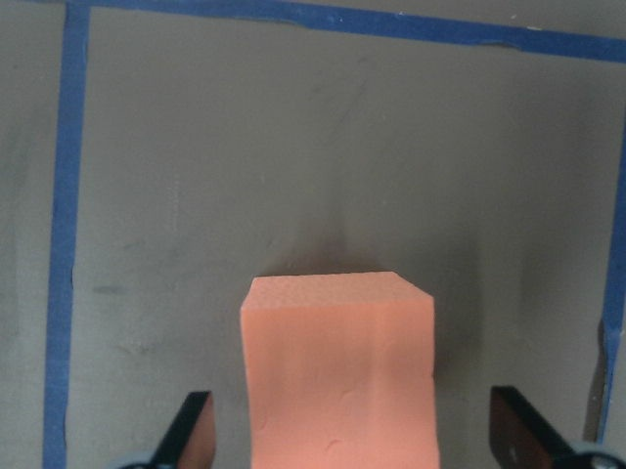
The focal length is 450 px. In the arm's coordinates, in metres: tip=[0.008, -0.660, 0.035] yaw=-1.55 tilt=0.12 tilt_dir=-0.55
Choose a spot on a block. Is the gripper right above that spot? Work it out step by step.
Block: at (337, 361)
Spot straight below the gripper: (348, 399)
Error right in the picture ≈ -0.006 m
Error up in the picture ≈ 0.021 m
Picture right, in the arm's axes = (cos(yaw), sin(yaw)) = (cos(-1.55), sin(-1.55)) = (0.021, -1.000)
Picture up, in the arm's axes = (-sin(yaw), cos(yaw)) = (1.000, 0.021)
Move = error right × picture right + error up × picture up = -0.006 × (0.021, -1.000) + 0.021 × (1.000, 0.021) = (0.021, 0.006) m
Target = tip + move = (0.008, -0.660) + (0.021, 0.006) = (0.029, -0.654) m
Distance to move = √(0.021² + 0.006²) = 0.022 m
Lined up (within 0.02 m)? 0.022 ≥ 0.02, so no
